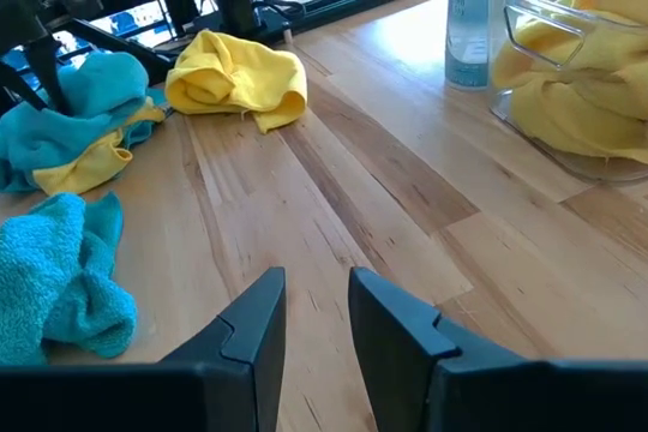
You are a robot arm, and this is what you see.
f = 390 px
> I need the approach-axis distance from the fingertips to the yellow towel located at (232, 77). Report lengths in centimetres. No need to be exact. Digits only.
39
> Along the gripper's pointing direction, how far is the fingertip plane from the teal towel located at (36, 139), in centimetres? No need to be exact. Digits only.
27
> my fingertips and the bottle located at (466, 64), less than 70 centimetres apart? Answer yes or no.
yes
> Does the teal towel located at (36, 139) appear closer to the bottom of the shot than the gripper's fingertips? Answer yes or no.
no
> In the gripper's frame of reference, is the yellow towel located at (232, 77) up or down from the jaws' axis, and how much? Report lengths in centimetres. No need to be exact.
5 up
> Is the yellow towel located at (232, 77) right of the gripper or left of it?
left
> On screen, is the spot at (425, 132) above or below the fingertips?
above
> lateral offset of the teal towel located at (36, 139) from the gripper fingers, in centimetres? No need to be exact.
25 to the left
